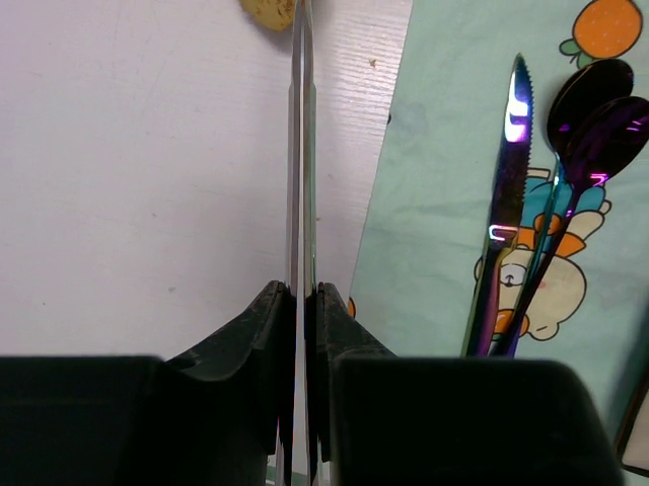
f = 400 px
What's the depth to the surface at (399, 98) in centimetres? 24.8
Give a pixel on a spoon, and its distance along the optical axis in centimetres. (598, 122), 21.9cm
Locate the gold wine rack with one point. not in frame
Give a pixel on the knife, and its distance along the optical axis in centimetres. (504, 203), 25.3cm
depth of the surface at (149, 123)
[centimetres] 27.1
